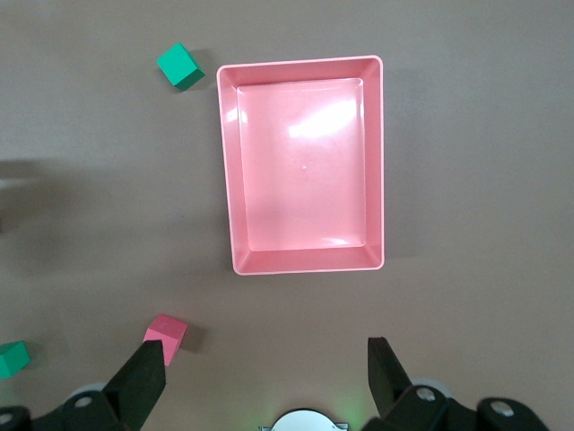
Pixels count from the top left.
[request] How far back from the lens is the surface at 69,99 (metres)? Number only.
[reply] 0.62
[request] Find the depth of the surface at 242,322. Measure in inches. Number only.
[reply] 27
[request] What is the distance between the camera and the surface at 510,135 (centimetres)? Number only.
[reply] 60
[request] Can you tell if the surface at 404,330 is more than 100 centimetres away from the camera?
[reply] Nope
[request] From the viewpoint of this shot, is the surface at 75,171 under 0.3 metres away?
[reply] Nope
